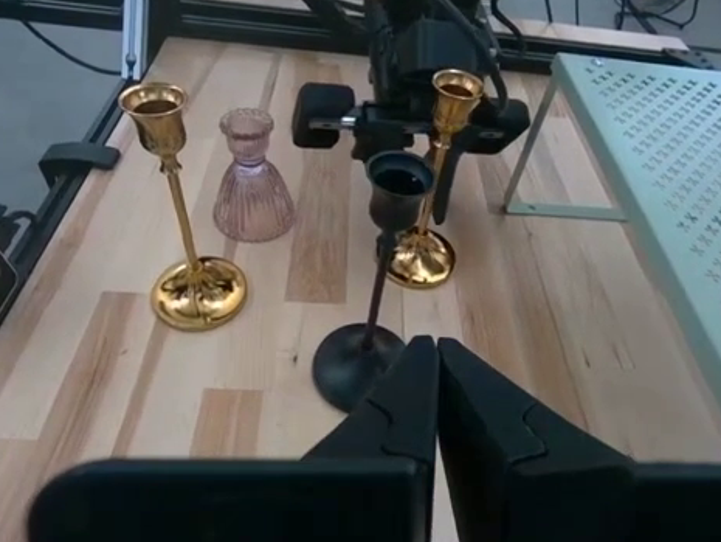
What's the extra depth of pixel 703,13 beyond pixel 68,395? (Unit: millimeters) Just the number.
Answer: 3109
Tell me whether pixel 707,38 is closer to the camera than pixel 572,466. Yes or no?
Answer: No.
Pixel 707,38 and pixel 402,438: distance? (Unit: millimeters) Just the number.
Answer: 4131
